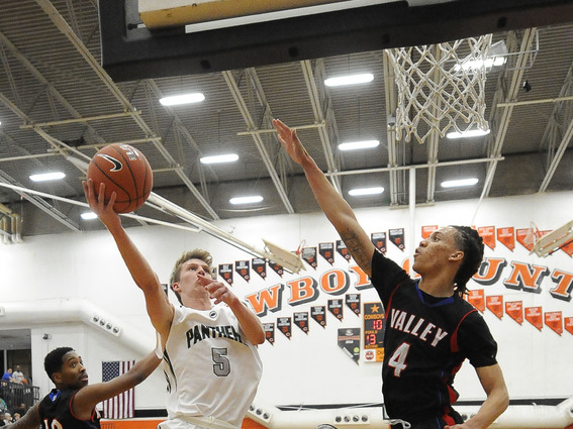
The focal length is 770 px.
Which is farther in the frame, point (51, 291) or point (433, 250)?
point (51, 291)

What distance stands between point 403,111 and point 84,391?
6977mm

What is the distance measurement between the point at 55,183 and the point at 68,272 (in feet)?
9.28

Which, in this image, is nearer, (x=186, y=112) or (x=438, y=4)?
(x=438, y=4)

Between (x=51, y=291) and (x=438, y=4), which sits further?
(x=51, y=291)

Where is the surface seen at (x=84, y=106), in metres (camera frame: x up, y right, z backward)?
(2.47, -4.61, -17.50)

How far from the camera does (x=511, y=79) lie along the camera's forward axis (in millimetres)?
16220

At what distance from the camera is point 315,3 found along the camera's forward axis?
3217 mm

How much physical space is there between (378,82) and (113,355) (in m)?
11.3

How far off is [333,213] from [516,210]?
18287 millimetres

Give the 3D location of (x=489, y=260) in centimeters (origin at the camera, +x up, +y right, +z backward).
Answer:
(-126, 550, -2095)

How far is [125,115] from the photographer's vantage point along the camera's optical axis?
1669cm

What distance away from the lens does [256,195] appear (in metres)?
22.5

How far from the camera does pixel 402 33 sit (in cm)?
319

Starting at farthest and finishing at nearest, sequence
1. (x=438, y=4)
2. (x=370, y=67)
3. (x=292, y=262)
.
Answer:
(x=292, y=262)
(x=370, y=67)
(x=438, y=4)

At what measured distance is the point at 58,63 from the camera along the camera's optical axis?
1564 cm

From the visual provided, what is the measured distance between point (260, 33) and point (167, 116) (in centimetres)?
1558

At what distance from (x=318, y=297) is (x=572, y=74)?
894cm

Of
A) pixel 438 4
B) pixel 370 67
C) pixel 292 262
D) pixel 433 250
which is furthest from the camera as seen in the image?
pixel 292 262

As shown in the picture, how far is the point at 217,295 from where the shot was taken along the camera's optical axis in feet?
12.0

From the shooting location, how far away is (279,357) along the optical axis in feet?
70.2

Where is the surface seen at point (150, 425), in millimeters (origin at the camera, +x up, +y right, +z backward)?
(-5870, -3792, -21347)

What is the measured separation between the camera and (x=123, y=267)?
22.8 m
